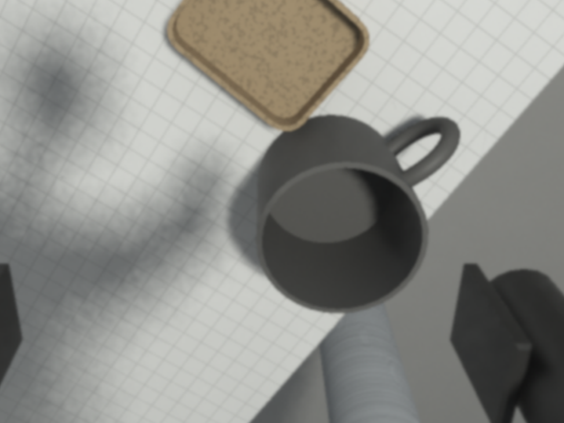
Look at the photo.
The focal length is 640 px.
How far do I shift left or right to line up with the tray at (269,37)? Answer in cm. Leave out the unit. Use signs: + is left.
-1.9
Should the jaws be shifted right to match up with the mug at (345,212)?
Yes.
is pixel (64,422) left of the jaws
Yes.
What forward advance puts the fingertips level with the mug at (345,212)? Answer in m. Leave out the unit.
0.285
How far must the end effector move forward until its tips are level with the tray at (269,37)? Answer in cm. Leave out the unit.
29.0
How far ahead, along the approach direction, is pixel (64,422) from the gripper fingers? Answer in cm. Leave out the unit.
29.5
